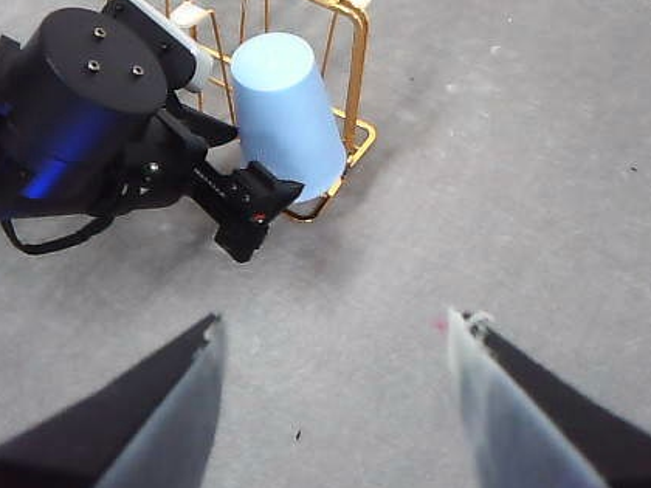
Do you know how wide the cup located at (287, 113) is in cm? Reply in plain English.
About 7 centimeters.

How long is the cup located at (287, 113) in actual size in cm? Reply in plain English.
My estimate is 13 centimeters.

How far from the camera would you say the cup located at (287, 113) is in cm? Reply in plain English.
Looks like 46 centimeters.

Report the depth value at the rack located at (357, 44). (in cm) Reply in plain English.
It's roughly 49 centimeters from the lens.

